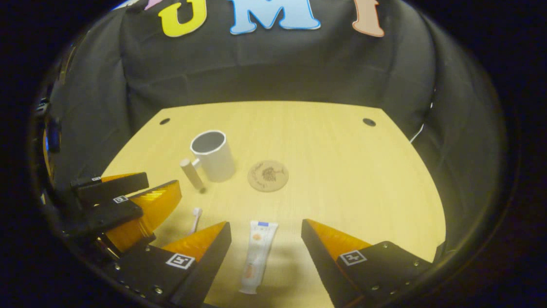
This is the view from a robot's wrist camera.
<question>Is the surface at column 238, row 97 nearer to the point the photo was taken from than the toothpaste at column 257, row 257?</question>
<answer>nope</answer>
<question>Along the viewing direction, how far away is the surface at column 182, row 130?</question>
<answer>20.5 inches</answer>
<question>Distance from camera to the surface at column 161, row 140: does it exceed 10 inches?</question>
<answer>yep</answer>
<question>Quick one: the surface at column 382, row 235 nearer the lens than the surface at column 288, row 83?</question>
<answer>yep</answer>
<question>Report the depth value at the surface at column 245, row 107.</question>
<answer>24.9 inches</answer>
<question>Estimate the distance between the camera and the surface at column 200, row 81.</question>
<answer>25.5 inches</answer>
